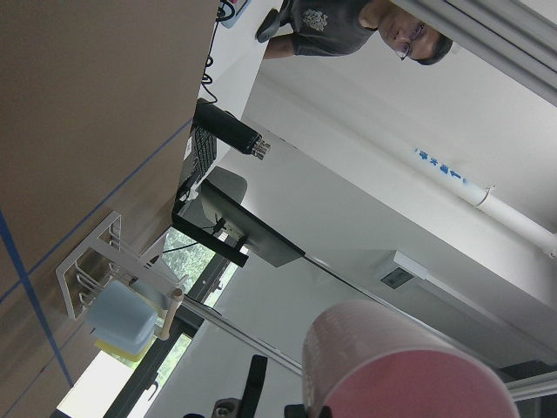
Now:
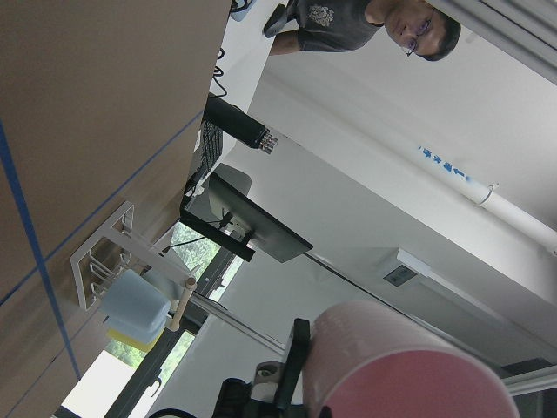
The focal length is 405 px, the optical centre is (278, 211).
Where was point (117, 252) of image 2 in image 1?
[105, 261]
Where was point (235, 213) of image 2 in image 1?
[228, 219]
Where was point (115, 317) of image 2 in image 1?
[101, 329]
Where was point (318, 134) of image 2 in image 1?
[314, 137]
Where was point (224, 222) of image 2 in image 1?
[217, 227]
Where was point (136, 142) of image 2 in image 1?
[121, 153]
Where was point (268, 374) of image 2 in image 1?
[225, 411]
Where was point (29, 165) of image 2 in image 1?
[6, 181]
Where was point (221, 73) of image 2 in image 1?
[210, 81]
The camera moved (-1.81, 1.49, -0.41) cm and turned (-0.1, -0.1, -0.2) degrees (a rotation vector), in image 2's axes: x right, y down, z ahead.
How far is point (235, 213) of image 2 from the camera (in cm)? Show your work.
Same point in image 1: (228, 219)
Lens distortion: small
With the camera's turn undone = (228, 219) rotated by (0.1, 0.1, 0.2) degrees = (229, 218)
Parallax in x = 229 - 235 = -6 px, too small to triangulate
Depth: about 116.4 cm
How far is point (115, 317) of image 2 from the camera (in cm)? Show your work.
Same point in image 1: (101, 329)
Lens distortion: small
With the camera's turn undone = (101, 329) rotated by (0.1, 0.1, 0.2) degrees = (102, 328)
Parallax in x = 102 - 115 = -13 px
Pixels from centre = 102 - 278 = -176 px
Depth = (focal length * move right - pixels from centre * move ahead) / parallax = (405 * (-1.81) - (-176) * (-0.41)) / (-13) = (-733.05 - 72.16) / (-13) = -805.21 / (-13) = 61.9 cm
